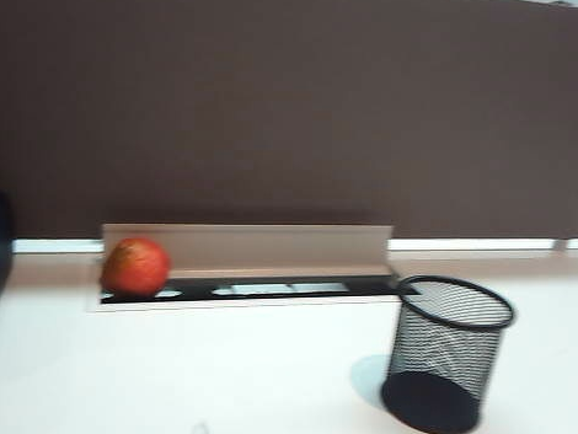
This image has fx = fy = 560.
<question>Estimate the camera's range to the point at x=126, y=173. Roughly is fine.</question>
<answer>Roughly 65 cm.</answer>
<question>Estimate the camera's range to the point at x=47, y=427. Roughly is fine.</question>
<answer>Roughly 39 cm.</answer>
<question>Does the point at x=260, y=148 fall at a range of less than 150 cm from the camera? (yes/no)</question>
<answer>Yes.</answer>
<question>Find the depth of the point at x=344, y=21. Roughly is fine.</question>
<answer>Roughly 66 cm.</answer>
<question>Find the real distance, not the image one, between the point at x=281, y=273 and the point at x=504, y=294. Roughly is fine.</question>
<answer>Roughly 28 cm.</answer>
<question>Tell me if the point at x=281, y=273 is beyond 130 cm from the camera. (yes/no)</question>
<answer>No.</answer>
